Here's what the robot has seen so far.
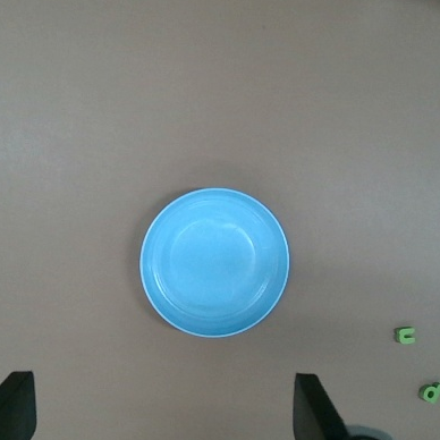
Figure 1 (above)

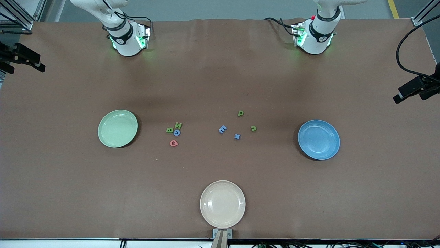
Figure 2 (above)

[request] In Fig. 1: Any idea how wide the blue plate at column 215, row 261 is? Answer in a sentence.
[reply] I'd estimate 201 mm.
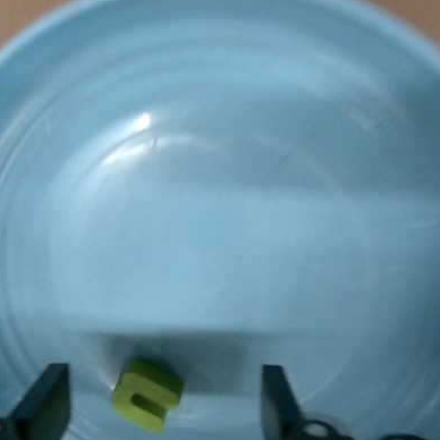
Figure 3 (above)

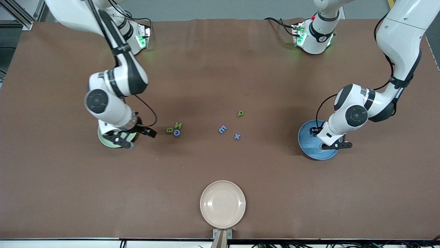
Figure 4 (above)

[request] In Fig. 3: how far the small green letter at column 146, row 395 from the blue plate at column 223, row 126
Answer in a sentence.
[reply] That's roughly 103 mm.
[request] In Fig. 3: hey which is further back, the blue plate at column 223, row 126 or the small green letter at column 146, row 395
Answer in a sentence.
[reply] The small green letter is further.
